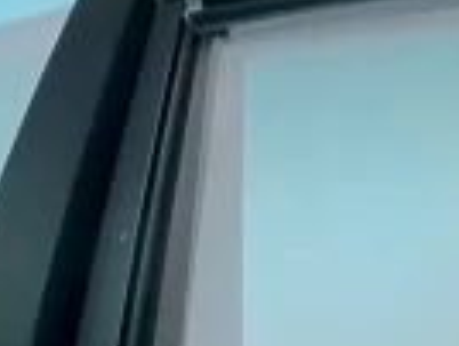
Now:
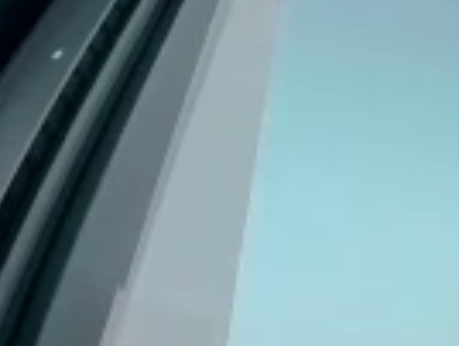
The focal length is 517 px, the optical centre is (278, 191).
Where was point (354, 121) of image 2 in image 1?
[302, 210]
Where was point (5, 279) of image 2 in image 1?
out of view
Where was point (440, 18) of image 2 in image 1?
[355, 114]
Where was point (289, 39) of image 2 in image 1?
[255, 153]
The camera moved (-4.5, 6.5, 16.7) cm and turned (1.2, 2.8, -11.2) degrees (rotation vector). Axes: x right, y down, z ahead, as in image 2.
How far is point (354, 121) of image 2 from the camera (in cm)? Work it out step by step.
In image 1: (302, 210)
Lens distortion: small
Corrected for the turn = (302, 210) rotated by (-1.2, -2.8, 11.2) degrees = (272, 223)
Parallax in y = 223 - 121 = 102 px
Pixels from centre = 223 - 191 = 32 px
Depth = (focal length * move down - pixels from centre * move ahead) / parallax = (517 * 6.5 - 32 * 16.7) / 102 = (3360.5 - 534.4) / 102 = 2826.1 / 102 = 27.7 cm
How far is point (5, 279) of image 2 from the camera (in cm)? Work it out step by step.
In image 1: out of view, so can't triangulate
Estimated depth ≈ 14.6 cm
